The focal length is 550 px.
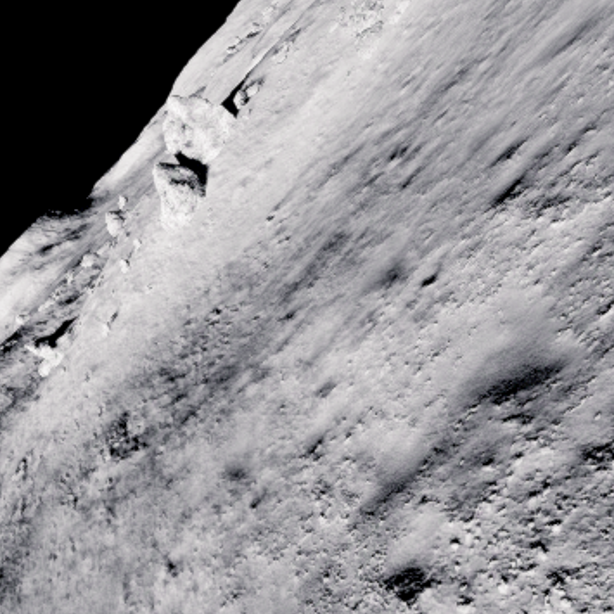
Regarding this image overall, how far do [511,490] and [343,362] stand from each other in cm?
452

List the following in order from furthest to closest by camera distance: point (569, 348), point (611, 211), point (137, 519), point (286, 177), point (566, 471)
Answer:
point (286, 177), point (137, 519), point (611, 211), point (569, 348), point (566, 471)

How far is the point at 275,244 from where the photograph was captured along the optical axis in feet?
56.9

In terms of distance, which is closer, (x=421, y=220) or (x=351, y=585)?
(x=351, y=585)

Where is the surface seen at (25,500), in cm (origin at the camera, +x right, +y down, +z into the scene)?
(-1173, 806, 2171)

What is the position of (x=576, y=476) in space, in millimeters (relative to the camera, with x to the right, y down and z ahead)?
(1812, 1158, 3748)

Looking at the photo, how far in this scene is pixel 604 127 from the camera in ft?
20.4

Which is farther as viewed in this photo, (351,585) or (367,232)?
(367,232)

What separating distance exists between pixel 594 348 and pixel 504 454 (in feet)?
3.51

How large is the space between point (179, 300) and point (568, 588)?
821 inches

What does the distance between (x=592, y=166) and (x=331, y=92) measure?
16765 millimetres

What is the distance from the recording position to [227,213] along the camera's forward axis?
23921 mm

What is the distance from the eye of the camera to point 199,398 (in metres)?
14.2

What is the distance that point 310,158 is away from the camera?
19808 mm

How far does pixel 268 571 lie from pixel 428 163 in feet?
25.5

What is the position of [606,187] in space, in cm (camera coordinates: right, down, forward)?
(284, -111, 559)

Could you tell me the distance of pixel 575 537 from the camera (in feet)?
11.4

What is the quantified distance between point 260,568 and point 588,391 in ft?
16.0

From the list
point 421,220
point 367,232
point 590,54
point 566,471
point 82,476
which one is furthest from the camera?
point 82,476

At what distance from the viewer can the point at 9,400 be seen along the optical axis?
148 ft

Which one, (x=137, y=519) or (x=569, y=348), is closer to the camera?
(x=569, y=348)

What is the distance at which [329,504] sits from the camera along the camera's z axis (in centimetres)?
665

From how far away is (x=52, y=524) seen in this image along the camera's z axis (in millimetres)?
17465
